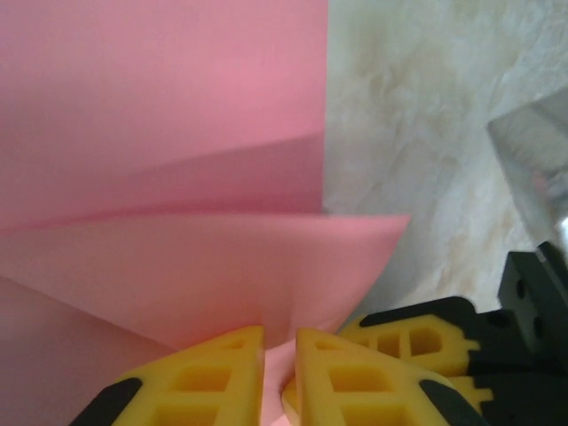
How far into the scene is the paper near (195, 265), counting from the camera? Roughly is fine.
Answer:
~0.09 m
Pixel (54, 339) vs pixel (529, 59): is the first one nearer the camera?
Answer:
yep
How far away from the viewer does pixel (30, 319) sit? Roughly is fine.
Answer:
~0.07 m
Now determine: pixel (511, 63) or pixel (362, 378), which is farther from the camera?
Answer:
pixel (511, 63)
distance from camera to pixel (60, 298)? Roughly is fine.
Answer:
~0.07 m
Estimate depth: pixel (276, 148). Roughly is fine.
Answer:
~0.10 m
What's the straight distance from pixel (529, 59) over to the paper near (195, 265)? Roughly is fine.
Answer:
~0.26 m
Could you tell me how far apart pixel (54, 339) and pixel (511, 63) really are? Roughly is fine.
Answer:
~0.26 m
